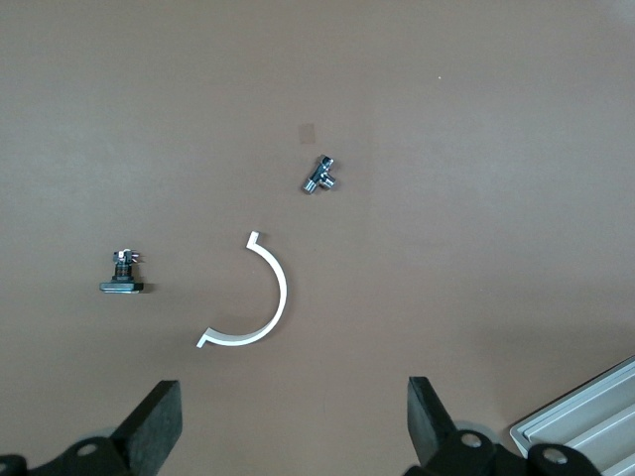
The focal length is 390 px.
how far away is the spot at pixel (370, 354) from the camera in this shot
The spot at pixel (370, 354) sits about 59.8cm away.
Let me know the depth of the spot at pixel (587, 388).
Estimated at 58.4cm.
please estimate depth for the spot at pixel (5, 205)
57.3cm from the camera.
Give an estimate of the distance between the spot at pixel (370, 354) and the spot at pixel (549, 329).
Around 28.3cm.
